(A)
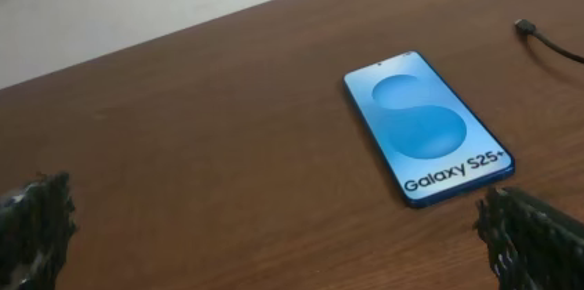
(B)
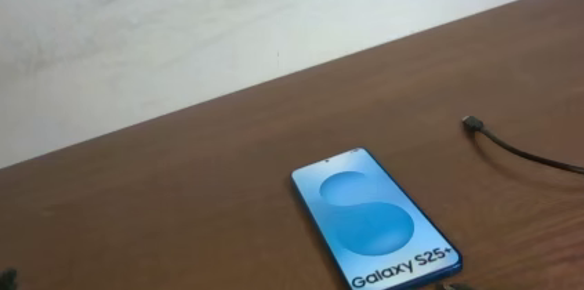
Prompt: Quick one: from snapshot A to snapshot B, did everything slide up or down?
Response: down

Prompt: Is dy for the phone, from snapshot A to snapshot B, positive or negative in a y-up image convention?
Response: negative

